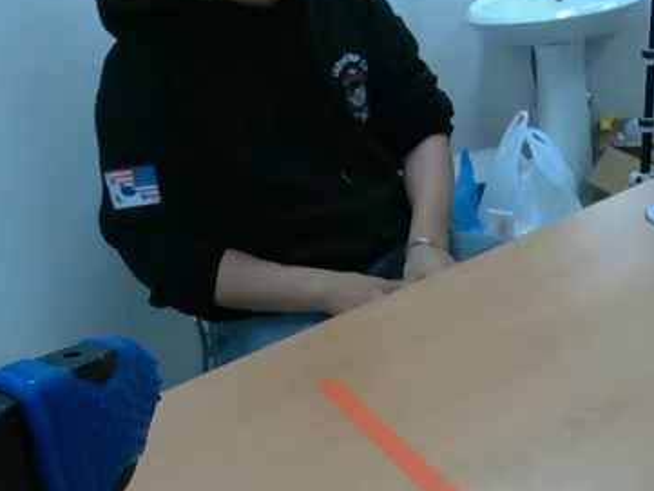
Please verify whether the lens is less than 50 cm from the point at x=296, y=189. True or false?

false

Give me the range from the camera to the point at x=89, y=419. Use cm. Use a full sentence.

The depth of the point at x=89, y=419 is 9.9 cm.

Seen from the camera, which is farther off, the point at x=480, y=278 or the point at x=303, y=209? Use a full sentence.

Of the point at x=480, y=278 and the point at x=303, y=209, the one sitting further away is the point at x=303, y=209.

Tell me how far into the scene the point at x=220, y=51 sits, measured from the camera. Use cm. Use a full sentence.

The camera is separated from the point at x=220, y=51 by 96.1 cm.

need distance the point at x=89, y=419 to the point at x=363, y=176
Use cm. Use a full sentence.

As the crow flies, the point at x=89, y=419 to the point at x=363, y=176 is 99.2 cm.

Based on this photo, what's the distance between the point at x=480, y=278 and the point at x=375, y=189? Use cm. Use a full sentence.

The segment joining the point at x=480, y=278 and the point at x=375, y=189 has a length of 37.0 cm.

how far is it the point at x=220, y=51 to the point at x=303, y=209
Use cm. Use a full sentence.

The actual distance between the point at x=220, y=51 and the point at x=303, y=209 is close to 23.2 cm.

